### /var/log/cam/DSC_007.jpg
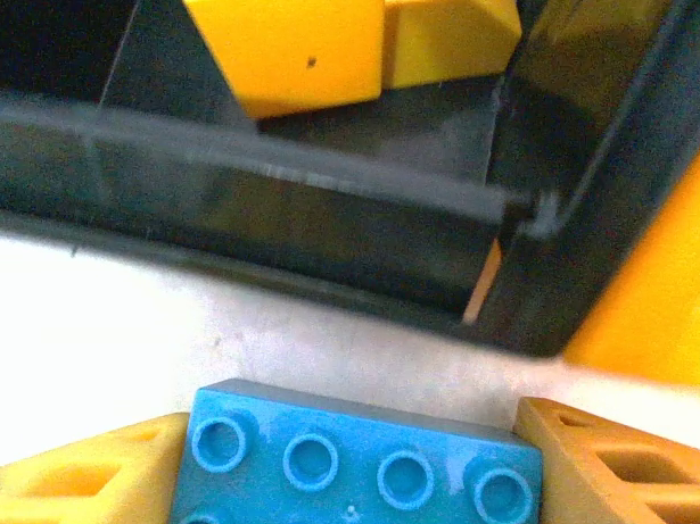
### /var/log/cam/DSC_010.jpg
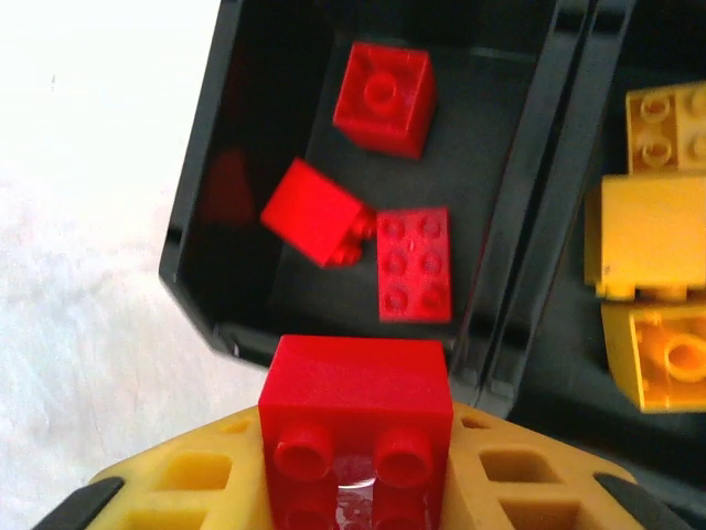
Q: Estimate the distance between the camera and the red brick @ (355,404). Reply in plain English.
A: Depth: 6.9 cm.
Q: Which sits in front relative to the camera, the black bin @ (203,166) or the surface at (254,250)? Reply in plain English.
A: It looks like the black bin @ (203,166) is nearer.
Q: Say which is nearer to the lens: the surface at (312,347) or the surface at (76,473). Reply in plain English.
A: That would be the surface at (312,347).
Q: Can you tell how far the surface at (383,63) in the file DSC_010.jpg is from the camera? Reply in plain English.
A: 17.6 cm, roughly.
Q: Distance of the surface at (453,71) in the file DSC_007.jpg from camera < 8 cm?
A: no
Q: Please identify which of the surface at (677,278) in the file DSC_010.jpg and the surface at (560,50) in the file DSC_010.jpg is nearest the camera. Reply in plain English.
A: The surface at (560,50) in the file DSC_010.jpg, it seems.
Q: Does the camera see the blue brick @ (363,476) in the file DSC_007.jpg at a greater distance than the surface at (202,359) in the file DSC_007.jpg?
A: no
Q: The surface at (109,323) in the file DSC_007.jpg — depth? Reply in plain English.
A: It's roughly 10.5 cm from the lens.
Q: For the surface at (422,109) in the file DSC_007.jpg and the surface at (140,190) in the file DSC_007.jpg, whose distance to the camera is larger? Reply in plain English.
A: The surface at (422,109) in the file DSC_007.jpg, it's more distant.
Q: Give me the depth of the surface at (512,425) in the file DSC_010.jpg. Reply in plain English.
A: Its depth is about 7.8 cm.
